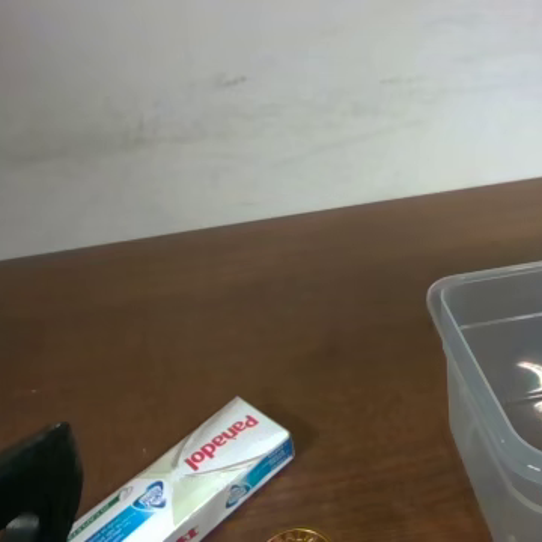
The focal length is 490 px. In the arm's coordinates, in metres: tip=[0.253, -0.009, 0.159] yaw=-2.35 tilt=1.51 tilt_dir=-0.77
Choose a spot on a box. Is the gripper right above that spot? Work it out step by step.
Box: pixel (190, 490)
Going straight down, the gripper lands: below the picture
Gap right in the picture ~ -0.085 m
Gap up in the picture ~ 0.099 m
Picture right, in the arm's axes = (cos(yaw), sin(yaw)) = (cos(-2.35), sin(-2.35)) = (-0.703, -0.711)
Picture up, in the arm's axes = (-sin(yaw), cos(yaw)) = (0.711, -0.703)
Move = gap right * picture right + gap up * picture up = -0.085 * (-0.703, -0.711) + 0.099 * (0.711, -0.703) = (0.130, -0.009) m
Target = tip + move = (0.253, -0.009) + (0.130, -0.009) = (0.383, -0.018) m
Distance to move = sqrt(0.130**2 + (-0.009)**2) = 0.130 m
Lined up (within 0.02 m)? 0.130 >= 0.02, so no
